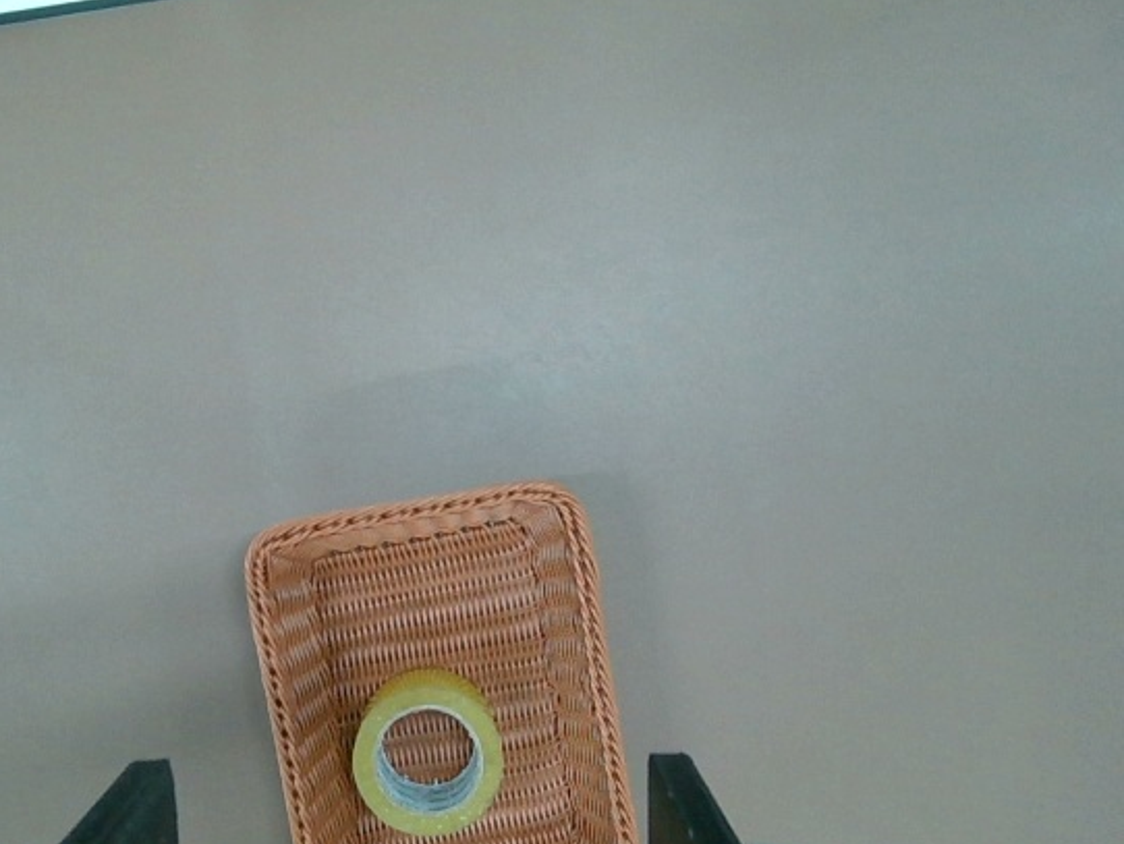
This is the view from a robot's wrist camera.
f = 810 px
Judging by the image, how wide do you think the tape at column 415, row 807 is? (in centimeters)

10.7 cm

